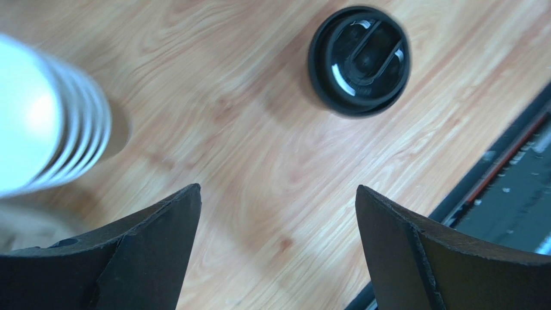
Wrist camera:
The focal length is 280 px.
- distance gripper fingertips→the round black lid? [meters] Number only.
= 0.134
